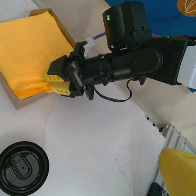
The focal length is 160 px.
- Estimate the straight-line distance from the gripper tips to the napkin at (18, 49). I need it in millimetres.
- 342 millimetres
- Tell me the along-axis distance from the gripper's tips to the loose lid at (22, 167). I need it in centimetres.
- 13.6 centimetres
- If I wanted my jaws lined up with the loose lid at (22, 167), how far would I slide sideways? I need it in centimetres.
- left: 9.9 centimetres
